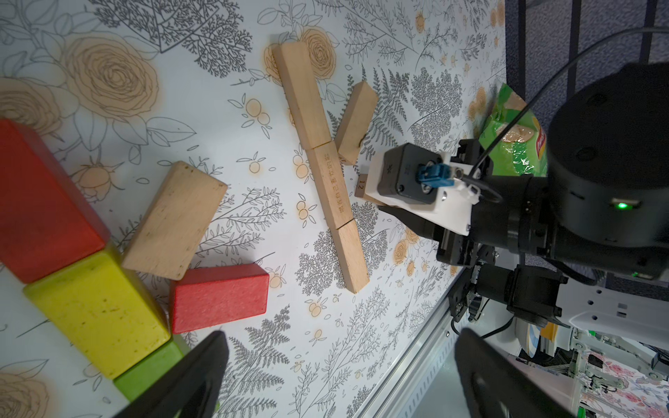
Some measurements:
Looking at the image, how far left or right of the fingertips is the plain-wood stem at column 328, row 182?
left 8 millimeters
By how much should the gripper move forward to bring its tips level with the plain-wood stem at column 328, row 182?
139 millimeters
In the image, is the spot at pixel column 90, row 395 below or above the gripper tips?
below
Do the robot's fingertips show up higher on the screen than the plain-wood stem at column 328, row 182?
no
